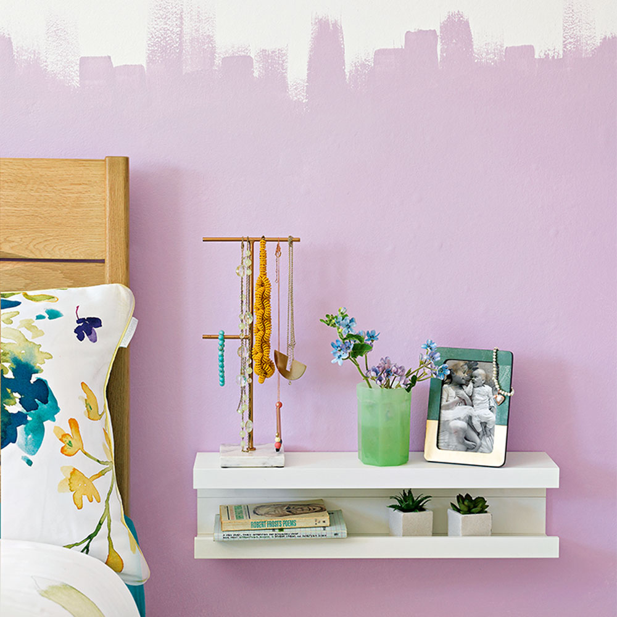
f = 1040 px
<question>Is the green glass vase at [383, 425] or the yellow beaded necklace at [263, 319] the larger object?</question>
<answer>the yellow beaded necklace</answer>
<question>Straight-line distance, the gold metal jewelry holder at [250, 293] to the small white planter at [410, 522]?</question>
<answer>1.5 ft</answer>
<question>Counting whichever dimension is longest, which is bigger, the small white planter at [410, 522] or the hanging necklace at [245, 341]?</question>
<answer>the hanging necklace</answer>
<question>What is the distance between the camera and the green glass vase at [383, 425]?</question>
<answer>5.4 ft</answer>
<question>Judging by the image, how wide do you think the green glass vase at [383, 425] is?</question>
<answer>0.3 ft</answer>
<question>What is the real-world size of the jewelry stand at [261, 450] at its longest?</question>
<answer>1.2 ft</answer>
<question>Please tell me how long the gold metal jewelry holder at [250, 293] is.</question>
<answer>1.1 ft</answer>
